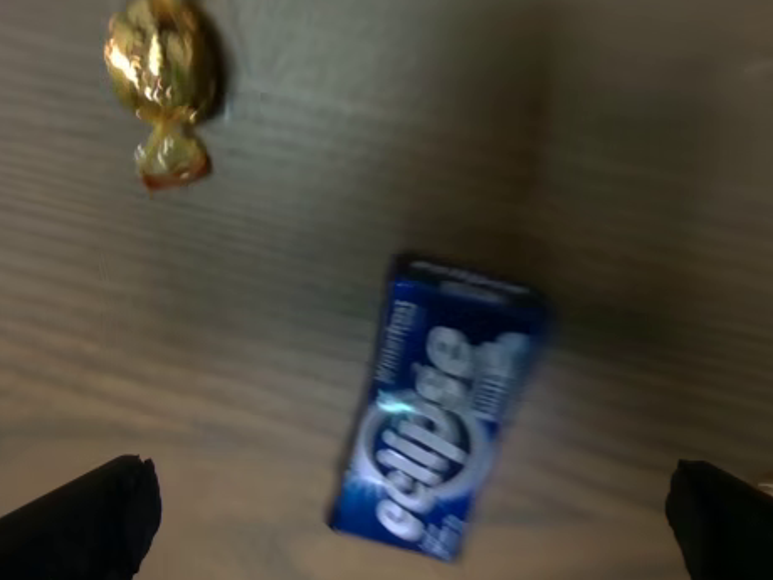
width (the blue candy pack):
3.7 centimetres
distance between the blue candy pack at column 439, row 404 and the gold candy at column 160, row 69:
10.1 centimetres
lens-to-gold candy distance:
11.7 centimetres
